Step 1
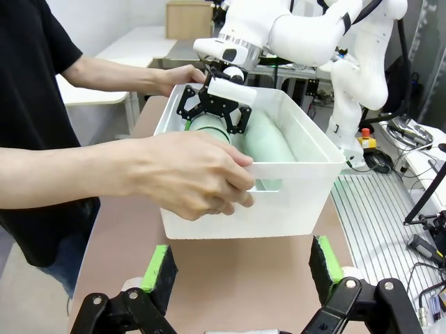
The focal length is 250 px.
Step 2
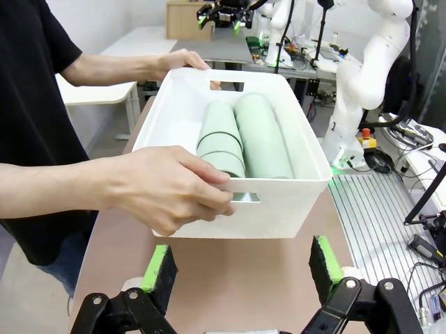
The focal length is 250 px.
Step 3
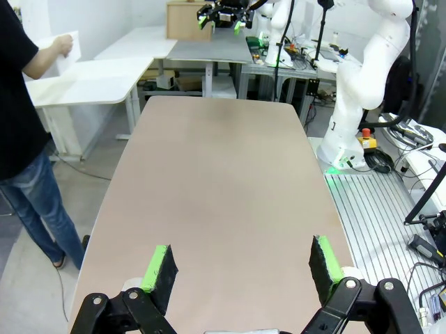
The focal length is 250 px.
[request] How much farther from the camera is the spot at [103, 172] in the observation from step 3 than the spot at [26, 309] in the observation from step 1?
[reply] 36.8 inches.
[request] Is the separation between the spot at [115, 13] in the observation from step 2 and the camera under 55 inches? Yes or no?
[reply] No.
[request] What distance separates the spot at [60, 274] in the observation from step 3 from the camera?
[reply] 50.0 inches.
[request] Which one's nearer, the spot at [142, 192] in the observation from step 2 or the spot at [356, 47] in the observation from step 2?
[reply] The spot at [142, 192] in the observation from step 2.
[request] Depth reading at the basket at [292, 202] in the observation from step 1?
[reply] 13.5 inches.
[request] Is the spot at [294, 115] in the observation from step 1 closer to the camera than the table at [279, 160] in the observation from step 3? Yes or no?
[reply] Yes.
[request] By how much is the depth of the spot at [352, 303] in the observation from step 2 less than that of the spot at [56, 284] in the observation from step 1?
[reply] 44.8 inches.
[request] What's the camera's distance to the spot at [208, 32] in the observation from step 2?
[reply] 82.2 inches.
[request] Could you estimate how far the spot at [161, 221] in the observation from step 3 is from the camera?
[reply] 22.0 inches.
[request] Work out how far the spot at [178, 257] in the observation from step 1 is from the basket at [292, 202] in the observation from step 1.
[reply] 11.1 inches.
